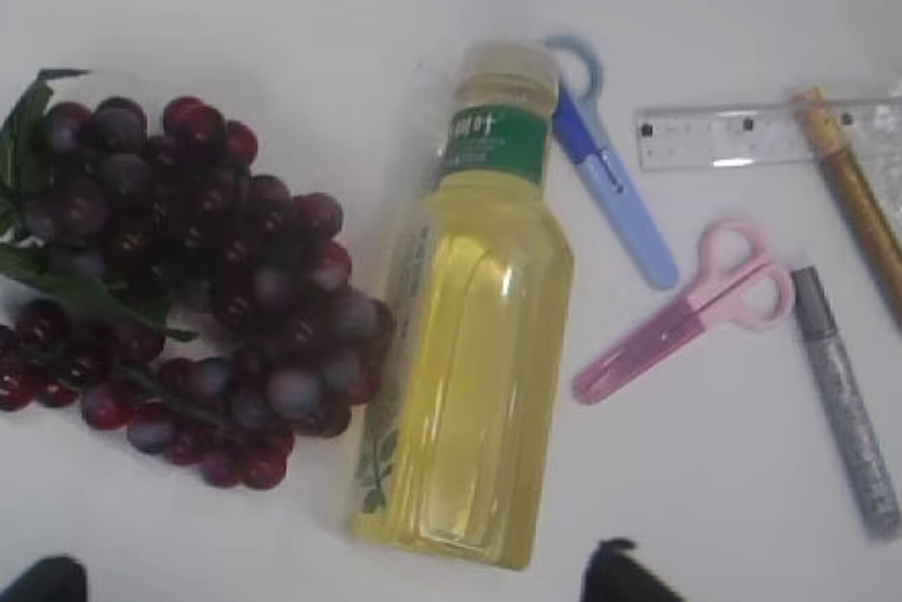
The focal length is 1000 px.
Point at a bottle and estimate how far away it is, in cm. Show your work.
Location: (459, 420)
Opposite edges: (436, 554), (517, 46)
Apparent size = √((517 − 436)² + (554 − 46)²) = 514 px
Actual size ≈ 19.9 cm
Distance from the camera = focal length × actual size / apparent size = 1000 × 19.9 / 514 = 38.7 cm
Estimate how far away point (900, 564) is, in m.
0.468
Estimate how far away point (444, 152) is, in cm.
43.2
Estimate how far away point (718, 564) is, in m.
0.442
